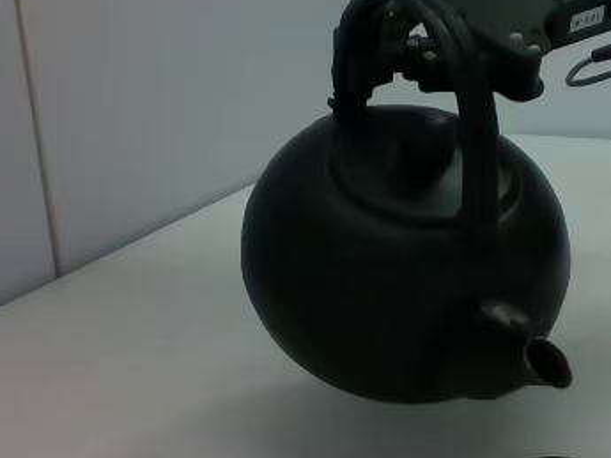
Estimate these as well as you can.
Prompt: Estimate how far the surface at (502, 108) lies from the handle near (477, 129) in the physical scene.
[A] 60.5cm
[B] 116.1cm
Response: [A] 60.5cm

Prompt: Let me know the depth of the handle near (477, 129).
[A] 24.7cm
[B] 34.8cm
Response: [B] 34.8cm

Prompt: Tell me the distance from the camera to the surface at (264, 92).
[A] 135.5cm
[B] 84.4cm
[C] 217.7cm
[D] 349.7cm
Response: [B] 84.4cm

